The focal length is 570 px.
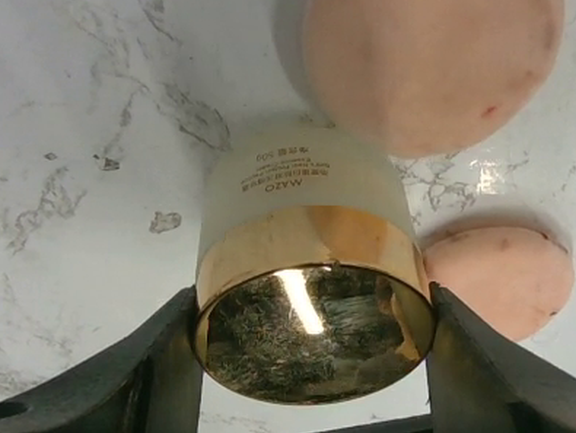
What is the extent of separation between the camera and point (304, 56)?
0.131 meters

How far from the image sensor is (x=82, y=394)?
84 millimetres

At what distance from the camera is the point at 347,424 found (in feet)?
0.843

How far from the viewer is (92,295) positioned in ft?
0.638

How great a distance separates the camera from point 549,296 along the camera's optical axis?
183mm

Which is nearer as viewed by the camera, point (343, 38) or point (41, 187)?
point (343, 38)

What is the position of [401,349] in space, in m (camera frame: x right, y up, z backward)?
(0.028, -0.032, -0.136)

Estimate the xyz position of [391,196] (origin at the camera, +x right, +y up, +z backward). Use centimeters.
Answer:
(2.7, 0.5, -14.6)

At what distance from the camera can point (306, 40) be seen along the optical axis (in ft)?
0.420

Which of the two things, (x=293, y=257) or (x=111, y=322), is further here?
(x=111, y=322)

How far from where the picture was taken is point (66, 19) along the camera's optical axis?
0.434ft

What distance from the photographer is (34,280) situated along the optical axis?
18.9cm

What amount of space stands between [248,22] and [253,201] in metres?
0.041

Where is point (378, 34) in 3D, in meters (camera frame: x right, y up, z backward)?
(0.019, 0.039, -0.121)

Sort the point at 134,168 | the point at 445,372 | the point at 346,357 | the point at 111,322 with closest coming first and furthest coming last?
the point at 445,372
the point at 346,357
the point at 134,168
the point at 111,322

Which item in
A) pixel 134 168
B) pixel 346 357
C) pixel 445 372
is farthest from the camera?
pixel 134 168

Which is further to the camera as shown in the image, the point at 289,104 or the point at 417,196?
the point at 417,196

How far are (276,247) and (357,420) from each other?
0.159m

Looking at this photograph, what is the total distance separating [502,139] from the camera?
0.154 meters

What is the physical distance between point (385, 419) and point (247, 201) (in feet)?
0.523

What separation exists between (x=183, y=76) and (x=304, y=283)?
60 millimetres

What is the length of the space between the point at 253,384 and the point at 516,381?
7.4cm

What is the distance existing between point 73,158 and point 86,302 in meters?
0.060
